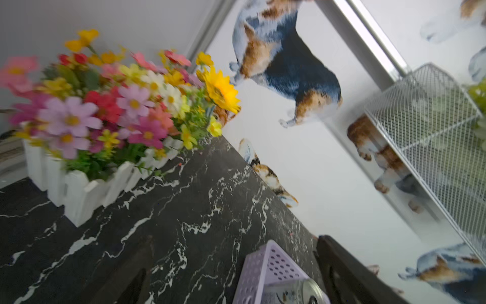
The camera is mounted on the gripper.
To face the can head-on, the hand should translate 9 cm to the right and 19 cm down.
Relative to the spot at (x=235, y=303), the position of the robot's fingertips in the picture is higher.
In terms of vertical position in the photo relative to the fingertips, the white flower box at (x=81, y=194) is further up.
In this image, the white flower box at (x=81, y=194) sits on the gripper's left.
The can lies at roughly 24 cm from the camera.
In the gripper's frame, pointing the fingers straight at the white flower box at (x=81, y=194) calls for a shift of 16 cm to the left and 3 cm down.
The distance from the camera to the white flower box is 18 cm.
